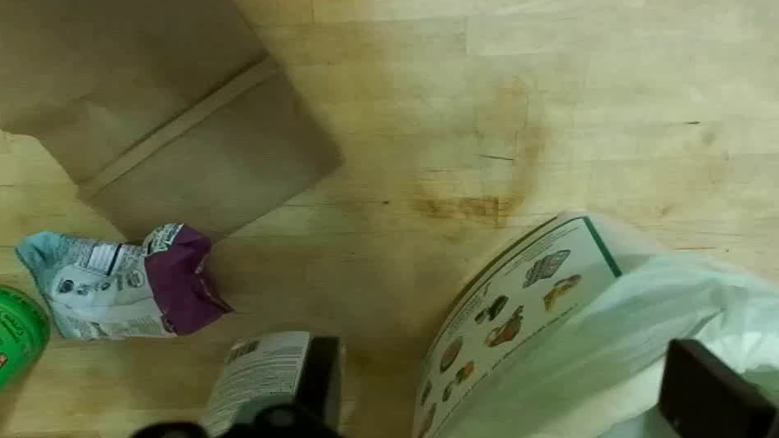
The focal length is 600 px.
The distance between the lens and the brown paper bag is 0.383 metres.
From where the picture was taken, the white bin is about 0.363 metres away.
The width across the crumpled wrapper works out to 0.066 metres.
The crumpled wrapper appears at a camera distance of 0.395 metres.
